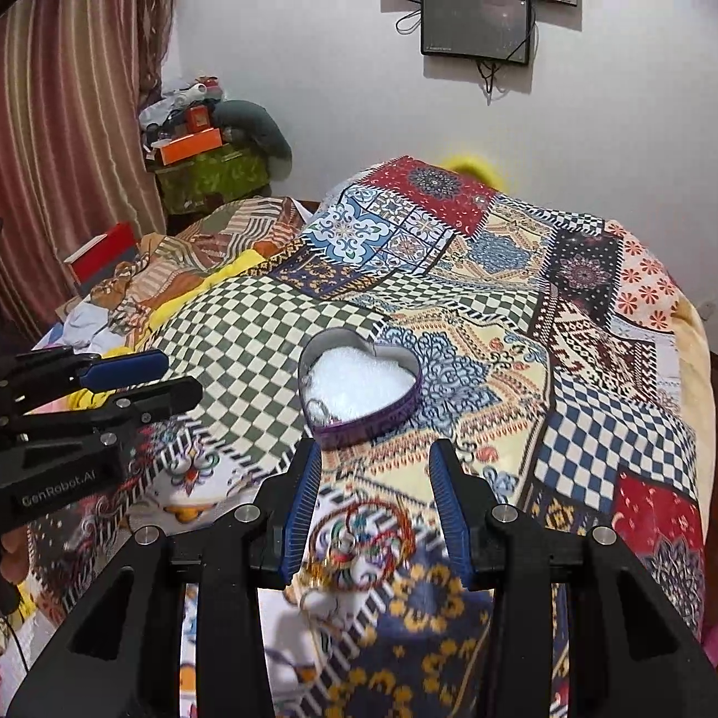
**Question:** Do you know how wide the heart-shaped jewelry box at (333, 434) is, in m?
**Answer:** I'd say 0.10 metres.

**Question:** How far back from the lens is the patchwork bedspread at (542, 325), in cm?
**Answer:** The camera is 37 centimetres from the patchwork bedspread at (542, 325).

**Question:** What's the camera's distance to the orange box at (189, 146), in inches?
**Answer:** I'd estimate 44 inches.

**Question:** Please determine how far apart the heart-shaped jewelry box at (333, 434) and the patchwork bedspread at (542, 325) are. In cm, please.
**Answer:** 28 centimetres

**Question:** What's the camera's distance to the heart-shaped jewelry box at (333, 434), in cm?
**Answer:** Around 25 centimetres.

